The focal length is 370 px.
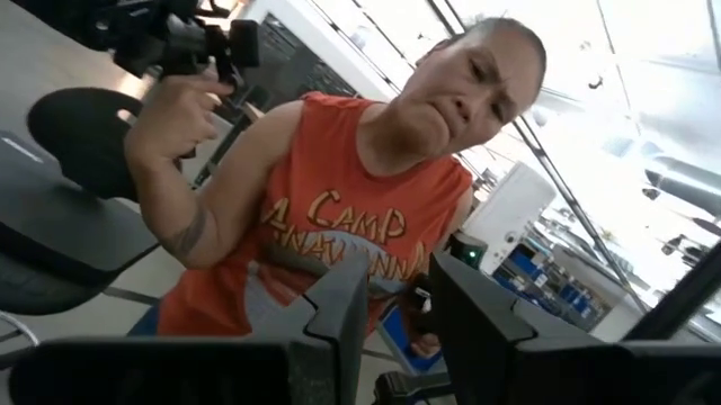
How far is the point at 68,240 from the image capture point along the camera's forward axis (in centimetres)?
88.4

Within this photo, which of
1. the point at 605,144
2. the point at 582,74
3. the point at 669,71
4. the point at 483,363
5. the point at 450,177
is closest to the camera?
the point at 483,363

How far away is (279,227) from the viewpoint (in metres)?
0.495

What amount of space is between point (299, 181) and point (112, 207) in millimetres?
940

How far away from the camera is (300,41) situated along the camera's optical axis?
368.9 centimetres

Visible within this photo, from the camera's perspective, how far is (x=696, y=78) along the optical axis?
2307mm

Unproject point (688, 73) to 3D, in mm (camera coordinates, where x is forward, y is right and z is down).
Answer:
(2324, 2071, -839)

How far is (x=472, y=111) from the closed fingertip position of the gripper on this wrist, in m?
0.374

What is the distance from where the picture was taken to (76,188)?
3.531 ft

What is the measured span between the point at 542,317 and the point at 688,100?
3.346 metres

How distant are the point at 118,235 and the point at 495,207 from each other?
135.46 inches

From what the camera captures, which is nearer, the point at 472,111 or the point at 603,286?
the point at 472,111

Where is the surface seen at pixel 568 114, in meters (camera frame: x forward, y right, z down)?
(3.387, 1.889, -0.842)

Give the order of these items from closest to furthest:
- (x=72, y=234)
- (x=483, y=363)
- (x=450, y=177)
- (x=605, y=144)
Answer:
(x=483, y=363), (x=450, y=177), (x=72, y=234), (x=605, y=144)

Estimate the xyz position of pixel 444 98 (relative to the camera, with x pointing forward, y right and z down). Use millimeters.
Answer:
(440, 95, -128)

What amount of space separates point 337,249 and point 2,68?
2825 millimetres

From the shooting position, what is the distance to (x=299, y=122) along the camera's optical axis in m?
0.501

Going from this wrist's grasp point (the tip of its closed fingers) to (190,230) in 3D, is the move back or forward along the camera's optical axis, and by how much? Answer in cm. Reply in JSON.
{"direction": "forward", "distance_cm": 32.5}

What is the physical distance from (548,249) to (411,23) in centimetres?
281.0

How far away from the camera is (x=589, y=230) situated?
3.906 metres

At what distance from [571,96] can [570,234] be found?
5.016 feet

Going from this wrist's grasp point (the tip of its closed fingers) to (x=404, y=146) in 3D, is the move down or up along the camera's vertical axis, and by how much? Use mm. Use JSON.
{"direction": "up", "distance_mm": 93}

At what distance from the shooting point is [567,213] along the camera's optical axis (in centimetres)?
396.6

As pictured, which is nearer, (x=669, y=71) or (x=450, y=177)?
(x=450, y=177)

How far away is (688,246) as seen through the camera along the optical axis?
356.8 cm

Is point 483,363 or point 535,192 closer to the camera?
point 483,363

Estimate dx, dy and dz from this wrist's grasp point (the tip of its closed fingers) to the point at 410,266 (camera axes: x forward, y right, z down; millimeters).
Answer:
(416, 54, 70)
